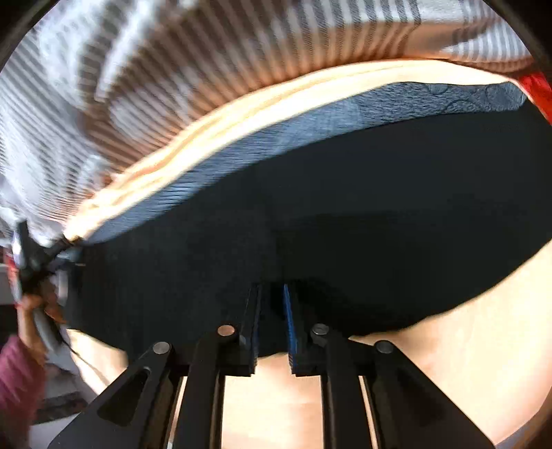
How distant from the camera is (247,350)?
7.0 cm

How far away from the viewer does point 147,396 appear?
4.3 cm

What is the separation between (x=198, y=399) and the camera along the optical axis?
0.05 metres

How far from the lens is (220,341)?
7.0 cm

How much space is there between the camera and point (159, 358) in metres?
0.06

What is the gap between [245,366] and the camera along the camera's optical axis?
65mm

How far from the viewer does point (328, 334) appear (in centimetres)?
7.3

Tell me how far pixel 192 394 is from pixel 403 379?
0.227 ft

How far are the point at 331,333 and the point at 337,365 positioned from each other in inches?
0.65

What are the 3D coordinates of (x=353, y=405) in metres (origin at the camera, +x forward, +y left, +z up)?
(0.042, -0.023, -0.048)

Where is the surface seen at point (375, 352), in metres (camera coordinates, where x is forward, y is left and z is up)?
(0.061, -0.038, -0.043)

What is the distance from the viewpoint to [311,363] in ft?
0.21

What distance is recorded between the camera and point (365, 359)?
0.06 metres

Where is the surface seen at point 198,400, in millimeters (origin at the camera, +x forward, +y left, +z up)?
(45, 21, -48)
